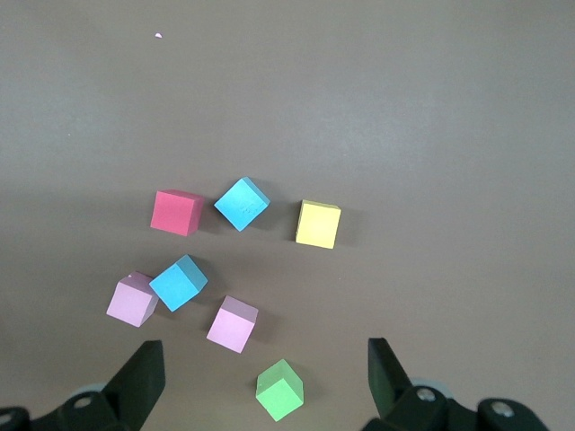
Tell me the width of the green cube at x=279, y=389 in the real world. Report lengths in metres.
0.083m.
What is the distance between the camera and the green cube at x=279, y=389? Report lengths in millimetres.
588mm.
